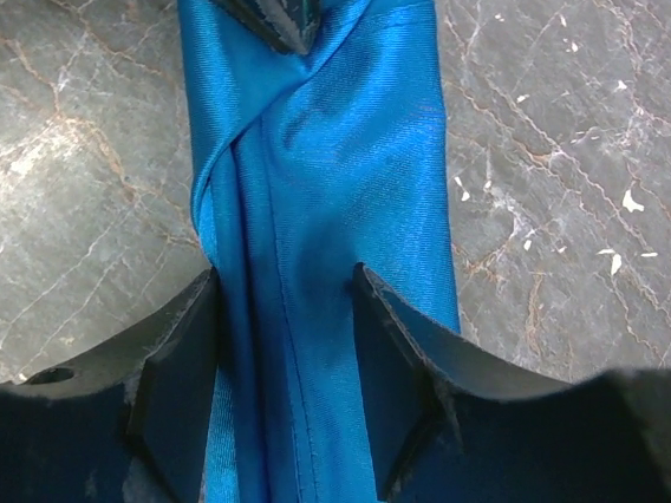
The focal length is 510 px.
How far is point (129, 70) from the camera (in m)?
0.148
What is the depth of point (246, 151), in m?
0.149
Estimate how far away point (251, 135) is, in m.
0.149
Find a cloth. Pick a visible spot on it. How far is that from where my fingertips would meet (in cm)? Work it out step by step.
Where the fingertips would meet: pixel (287, 279), depth ≈ 15.0 cm
Cloth: pixel (318, 125), depth ≈ 15.4 cm
Forward = object depth - fingertip depth = 15.4 - 15.0 = 0.4 cm
Right of the fingertips ≈ 0.9 cm
Down from the fingertips ≈ -4.6 cm
Distance = √(forward² + right² + down²) = √(0.4² + 0.9² + (-4.6)²) = 4.7 cm
